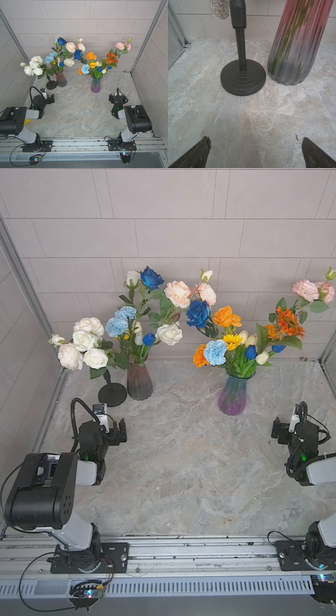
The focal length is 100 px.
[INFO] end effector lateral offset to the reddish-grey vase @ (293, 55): right: 0.070 metres
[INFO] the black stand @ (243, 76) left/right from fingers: left: 0.035 metres
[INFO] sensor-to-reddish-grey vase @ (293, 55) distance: 0.190 metres
